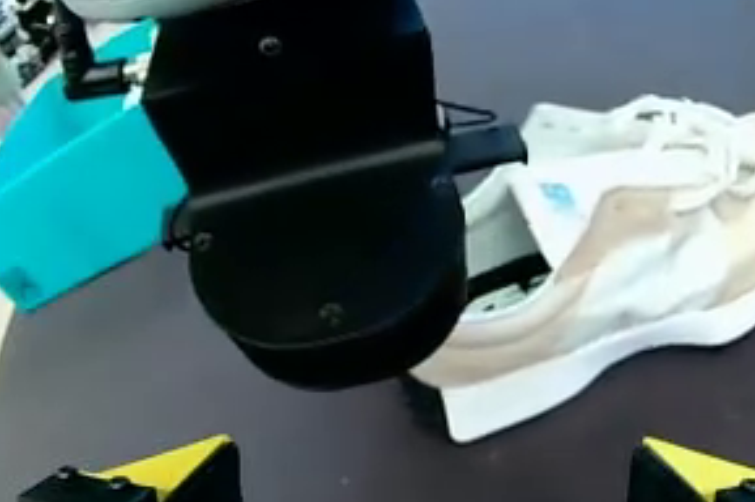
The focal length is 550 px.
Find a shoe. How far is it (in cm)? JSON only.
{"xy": [654, 252], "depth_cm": 23.5}
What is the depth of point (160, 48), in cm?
11.3
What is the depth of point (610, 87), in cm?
46.3
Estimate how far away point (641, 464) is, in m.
0.104
